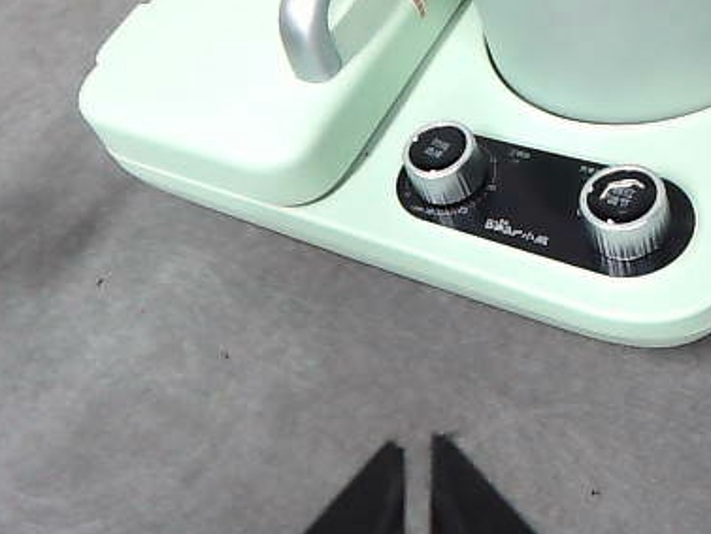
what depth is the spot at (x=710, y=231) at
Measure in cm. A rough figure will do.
32 centimeters

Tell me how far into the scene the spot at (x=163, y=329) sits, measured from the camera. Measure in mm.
471 millimeters

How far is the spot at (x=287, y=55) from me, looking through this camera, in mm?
399 millimeters

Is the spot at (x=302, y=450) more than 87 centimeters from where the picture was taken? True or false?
False

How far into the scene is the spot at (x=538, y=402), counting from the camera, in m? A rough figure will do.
0.37 meters

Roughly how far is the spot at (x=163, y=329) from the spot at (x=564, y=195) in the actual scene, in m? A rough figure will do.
0.23 meters

